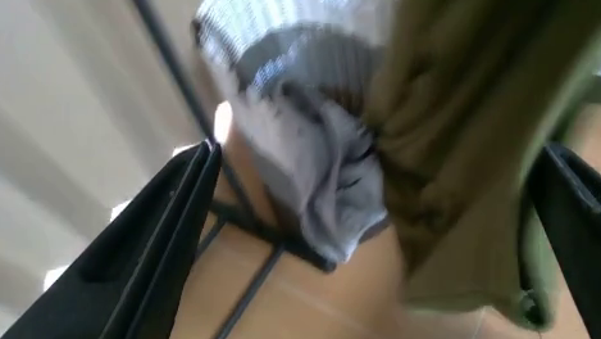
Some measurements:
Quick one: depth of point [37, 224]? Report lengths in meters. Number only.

0.755

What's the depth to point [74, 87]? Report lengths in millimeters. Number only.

719

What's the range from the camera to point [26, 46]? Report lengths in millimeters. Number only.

641

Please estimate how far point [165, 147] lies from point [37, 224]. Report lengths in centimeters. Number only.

27.2

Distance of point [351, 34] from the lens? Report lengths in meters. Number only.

0.945

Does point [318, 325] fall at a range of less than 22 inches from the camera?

no

